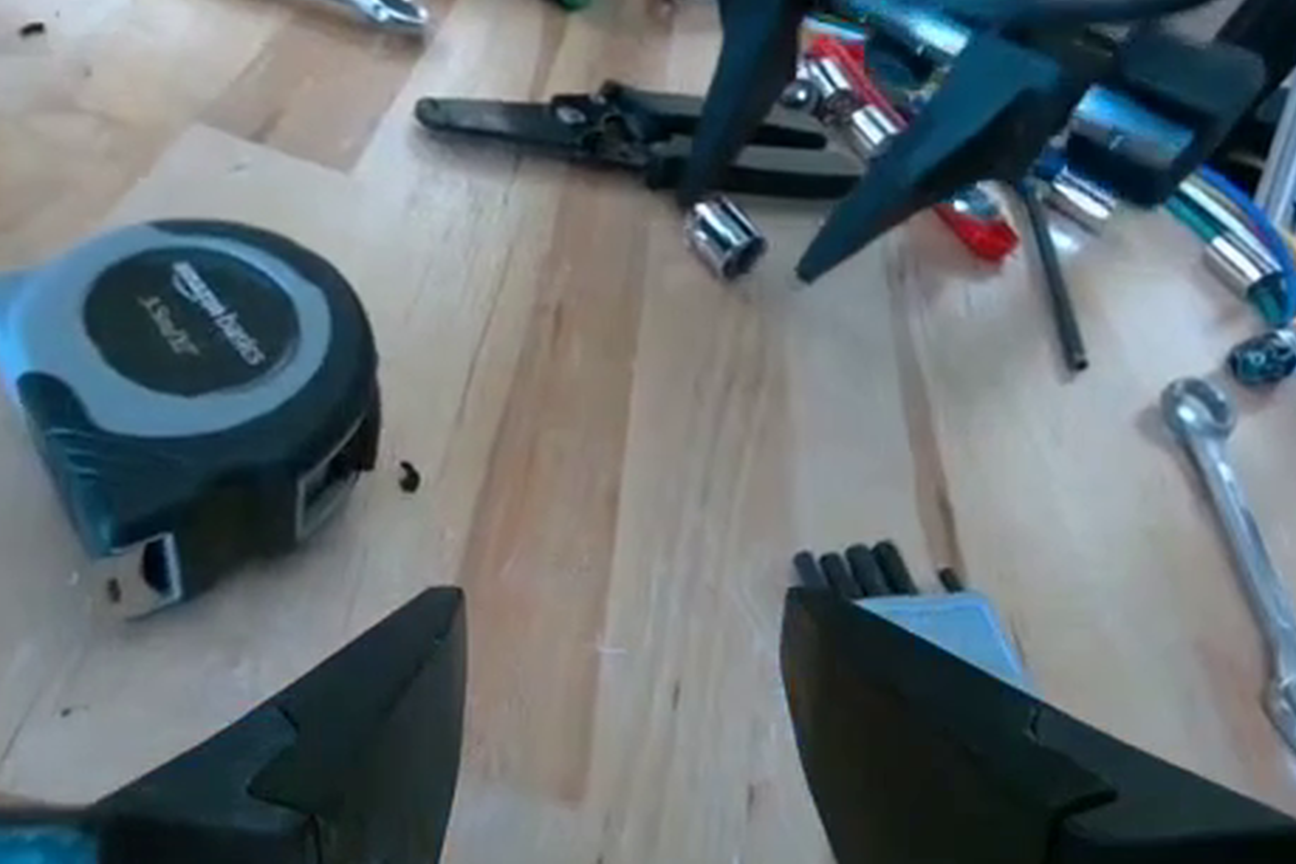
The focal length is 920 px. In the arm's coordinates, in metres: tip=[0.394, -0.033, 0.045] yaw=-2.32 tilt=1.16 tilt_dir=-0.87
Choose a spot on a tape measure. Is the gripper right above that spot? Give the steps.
Tape measure: pixel (182, 337)
Where the gripper would land: (524, 820)
Offset right in the image ≈ -0.069 m
Offset up in the image ≈ 0.056 m
Image right, in the arm's axes = (cos(yaw), sin(yaw)) = (cos(-2.32), sin(-2.32)) = (-0.681, -0.732)
Image up, in the arm's axes = (-sin(yaw), cos(yaw)) = (0.732, -0.681)
Move = offset right × image right + offset up × image up = -0.069 × (-0.681, -0.732) + 0.056 × (0.732, -0.681) = (0.088, 0.012) m
Goal = tip + move = (0.394, -0.033) + (0.088, 0.012) = (0.482, -0.021) m
Distance to move = √(0.088² + 0.012²) = 0.089 m
Lined up (within 0.02 m)? 0.089 ≥ 0.02, so no
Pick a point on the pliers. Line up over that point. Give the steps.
Pliers: pixel (619, 128)
Where the gripper would land: (524, 820)
Offset right in the image ≈ 0.021 m
Offset up in the image ≈ 0.227 m
Image right, in the arm's axes = (cos(yaw), sin(yaw)) = (cos(-2.32), sin(-2.32)) = (-0.681, -0.732)
Image up, in the arm's axes = (-sin(yaw), cos(yaw)) = (0.732, -0.681)
Move = offset right × image right + offset up × image up = 0.021 × (-0.681, -0.732) + 0.227 × (0.732, -0.681) = (0.152, -0.170) m
Goal = tip + move = (0.394, -0.033) + (0.152, -0.170) = (0.546, -0.203) m
Distance to move = √(0.152² + (-0.170)²) = 0.228 m
Lined up to begin with (within 0.02 m)? 0.228 ≥ 0.02, so no
